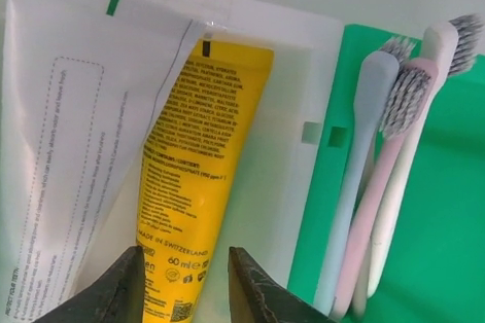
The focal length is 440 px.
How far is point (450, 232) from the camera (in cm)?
21.7
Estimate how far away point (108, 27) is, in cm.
11.5
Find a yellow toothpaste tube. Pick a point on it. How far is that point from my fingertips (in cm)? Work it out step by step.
Where the fingertips would meet: pixel (186, 255), depth ≈ 14.9 cm
Yellow toothpaste tube: pixel (199, 134), depth ≈ 15.9 cm
Ahead = object depth - fingertip depth = 15.9 - 14.9 = 1.0 cm
Right of the fingertips ≈ 0.5 cm
Down from the fingertips ≈ -4.2 cm
Distance = √(ahead² + right² + down²) = √(1.0² + 0.5² + (-4.2)²) = 4.3 cm
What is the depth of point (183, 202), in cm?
17.1
